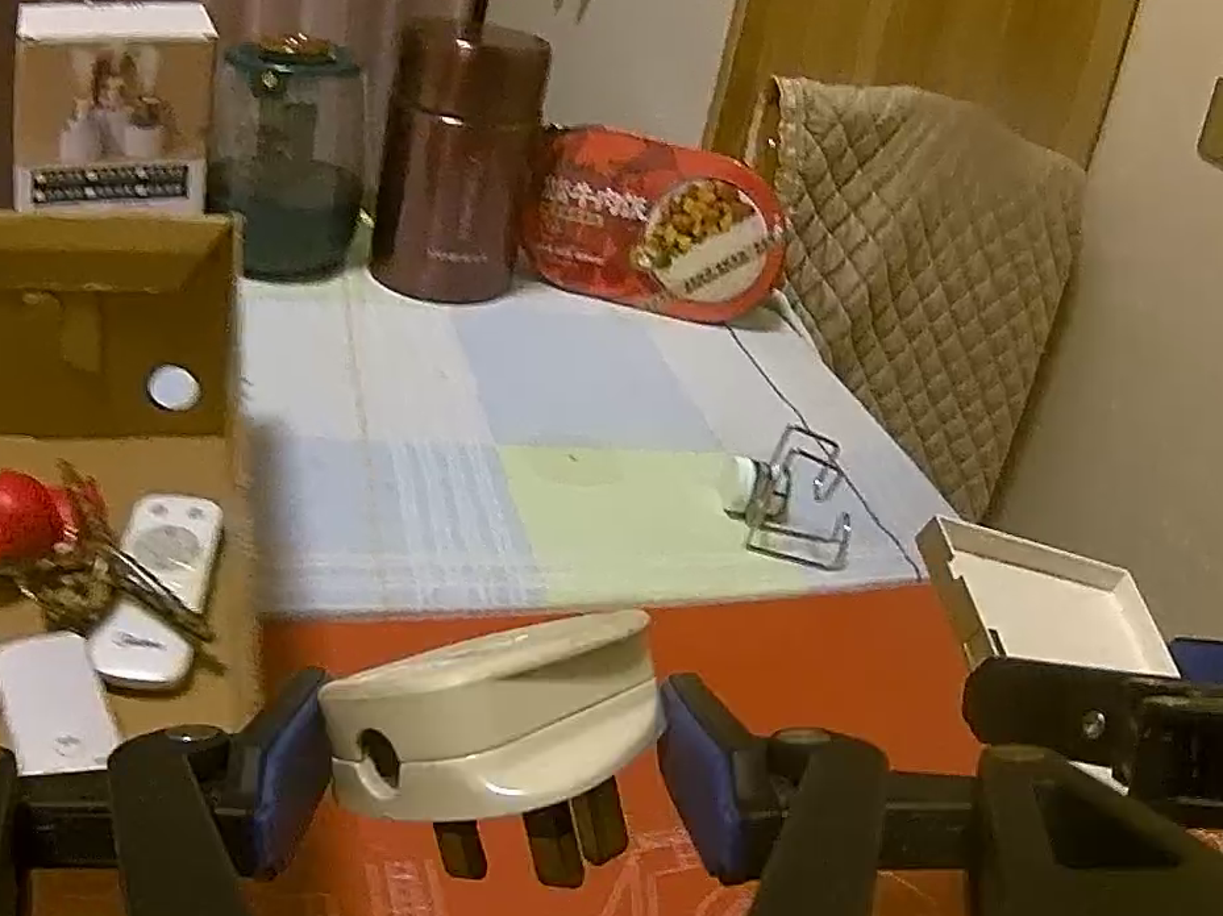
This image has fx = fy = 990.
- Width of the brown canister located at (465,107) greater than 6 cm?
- yes
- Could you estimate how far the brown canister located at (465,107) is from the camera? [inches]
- 25.5 in
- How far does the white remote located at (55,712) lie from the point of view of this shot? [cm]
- 32.9 cm
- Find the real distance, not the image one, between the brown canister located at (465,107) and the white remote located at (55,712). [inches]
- 18.9 in
